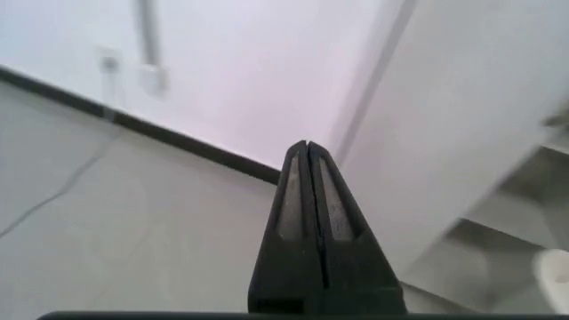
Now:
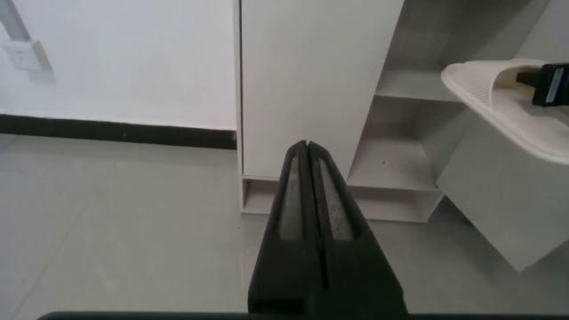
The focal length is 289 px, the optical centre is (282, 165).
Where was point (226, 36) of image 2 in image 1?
[319, 104]
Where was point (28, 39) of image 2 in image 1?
[156, 64]
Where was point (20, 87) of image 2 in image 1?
[137, 96]
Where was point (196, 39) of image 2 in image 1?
[292, 100]
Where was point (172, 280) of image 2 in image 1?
[217, 305]
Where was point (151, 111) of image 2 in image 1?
[234, 142]
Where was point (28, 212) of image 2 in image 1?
[119, 205]
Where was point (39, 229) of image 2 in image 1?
[125, 223]
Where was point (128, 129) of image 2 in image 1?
[210, 150]
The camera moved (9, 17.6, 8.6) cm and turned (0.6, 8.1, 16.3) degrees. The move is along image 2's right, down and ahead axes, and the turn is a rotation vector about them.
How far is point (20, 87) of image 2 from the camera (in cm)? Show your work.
Same point in image 1: (137, 96)
Lens distortion: small
Without the rotation = (137, 96) rotated by (-0.6, -8.1, -16.3) degrees = (67, 146)
Parallax in y = 146 − 87 = 59 px
Pixels from centre = 146 − 165 = -19 px
Depth = (focal length × move down − pixels from centre × move ahead) ÷ parallax = (289 × 17.6 − (-19) × 8.6) ÷ 59 = (5086.4 − (-163.4)) ÷ 59 = 5249.8 ÷ 59 = 89.0 cm
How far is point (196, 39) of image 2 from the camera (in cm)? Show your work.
Same point in image 1: (292, 100)
Lens distortion: small
Without the rotation = (292, 100) rotated by (-0.6, -8.1, -16.3) degrees = (233, 108)
Parallax in y = 108 − 39 = 69 px
Pixels from centre = 108 − 165 = -57 px
Depth = (focal length × move down − pixels from centre × move ahead) ÷ parallax = (289 × 17.6 − (-57) × 8.6) ÷ 69 = (5086.4 − (-490.2)) ÷ 69 = 5576.6 ÷ 69 = 80.8 cm
